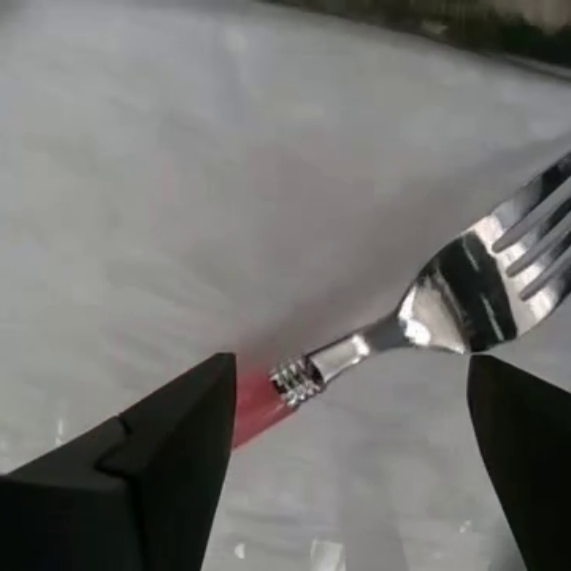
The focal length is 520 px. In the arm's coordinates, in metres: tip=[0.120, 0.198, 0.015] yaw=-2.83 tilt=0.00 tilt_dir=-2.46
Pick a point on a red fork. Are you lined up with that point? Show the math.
Red fork: at (429, 319)
Spot straight below the gripper: (352, 350)
Gap right in the image ≈ 0.016 m
Gap up in the image ≈ 0.008 m
Image right, in the arm's axes = (cos(yaw), sin(yaw)) = (cos(-2.83), sin(-2.83)) = (-0.952, -0.307)
Image up, in the arm's axes = (-sin(yaw), cos(yaw)) = (0.307, -0.952)
Move = gap right · image right + gap up · image up = 0.016 · (-0.952, -0.307) + 0.008 · (0.307, -0.952) = (-0.013, -0.013) m
New position = tip + move = (0.120, 0.198) + (-0.013, -0.013) = (0.107, 0.185) m
Length of the move = √((-0.013)² + (-0.013)²) = 0.018 m
Lined up (within 0.02 m)? 0.018 < 0.02, so yes
